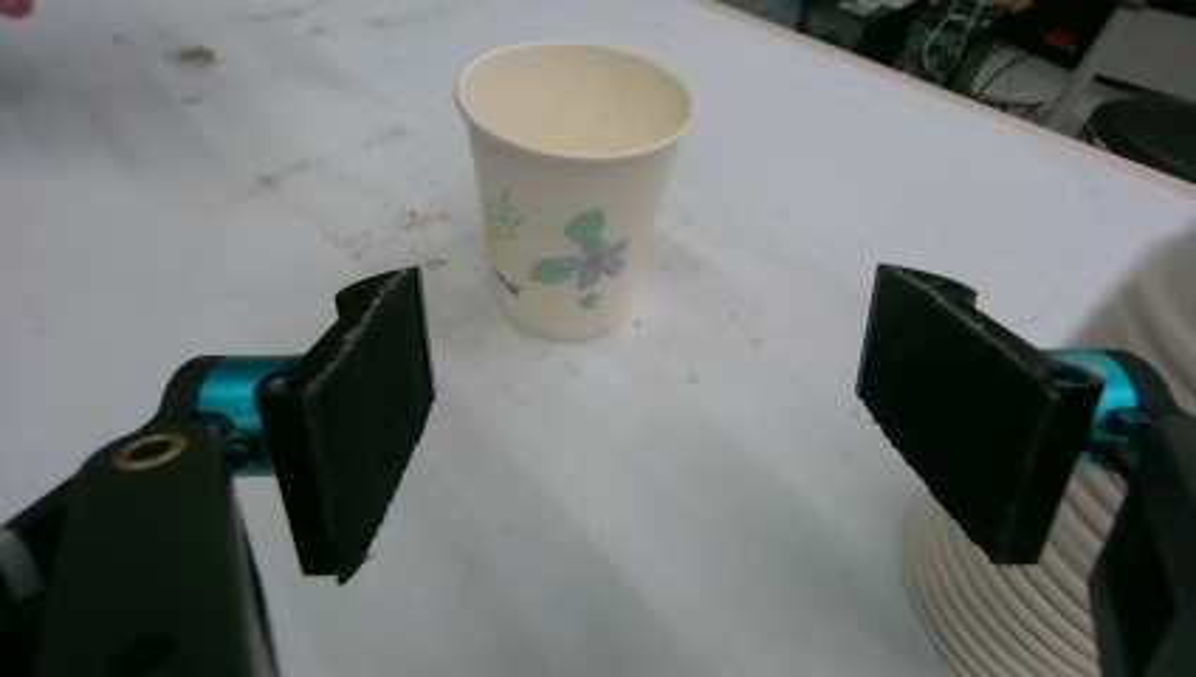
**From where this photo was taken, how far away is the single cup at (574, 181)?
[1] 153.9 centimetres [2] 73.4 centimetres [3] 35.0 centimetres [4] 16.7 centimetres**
4

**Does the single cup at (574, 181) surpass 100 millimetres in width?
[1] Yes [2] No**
2

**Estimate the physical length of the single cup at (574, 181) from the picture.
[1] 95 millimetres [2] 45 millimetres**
1

